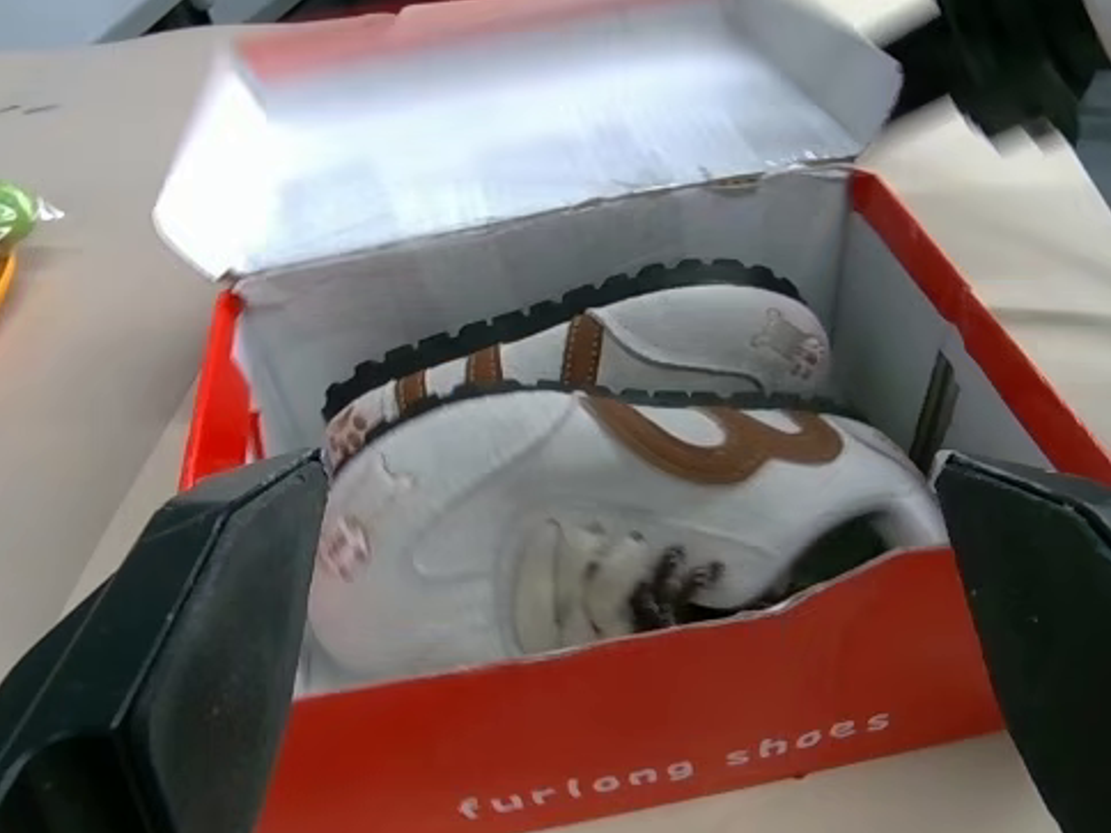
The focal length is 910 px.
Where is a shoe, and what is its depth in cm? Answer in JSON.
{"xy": [694, 327], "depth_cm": 21.4}
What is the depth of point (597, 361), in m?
0.214
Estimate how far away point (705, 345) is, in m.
0.215
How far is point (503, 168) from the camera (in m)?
0.254
